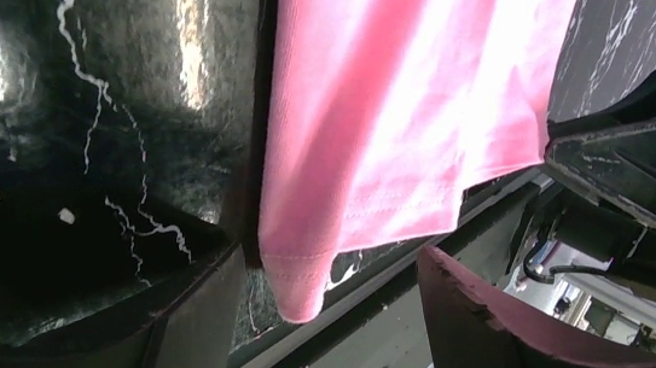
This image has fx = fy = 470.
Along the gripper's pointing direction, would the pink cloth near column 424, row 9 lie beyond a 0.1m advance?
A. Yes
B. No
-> B
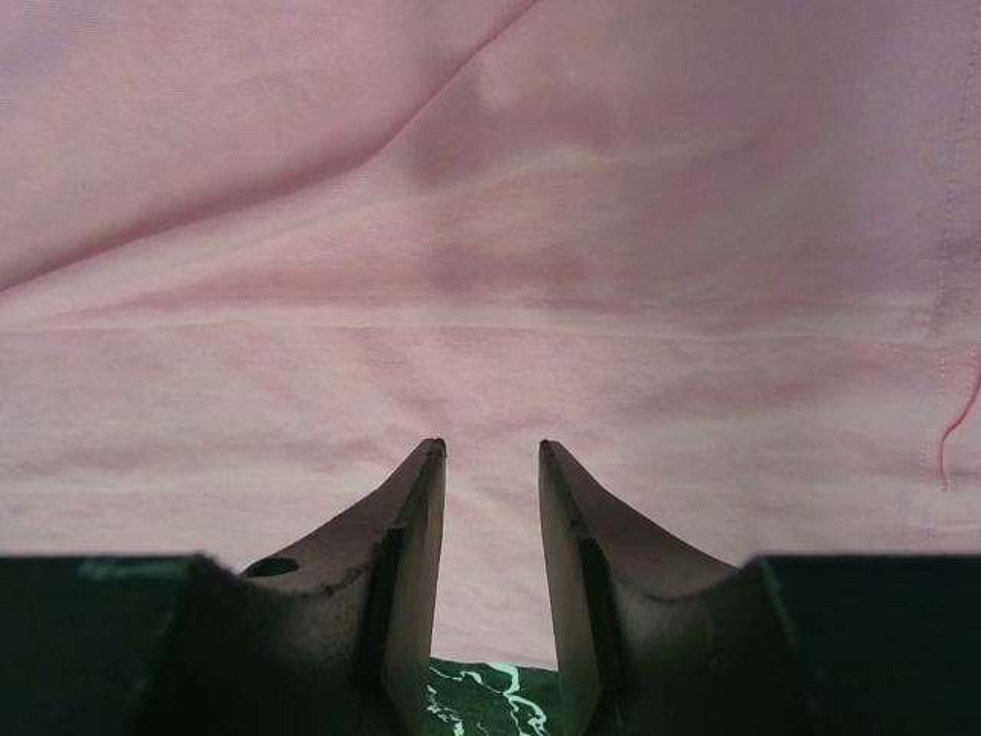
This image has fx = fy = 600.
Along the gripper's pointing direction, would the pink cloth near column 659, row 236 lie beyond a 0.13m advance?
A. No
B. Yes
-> A
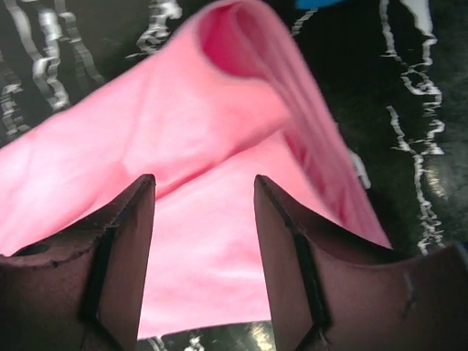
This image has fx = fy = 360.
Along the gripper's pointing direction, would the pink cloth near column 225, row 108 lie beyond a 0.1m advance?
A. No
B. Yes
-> A
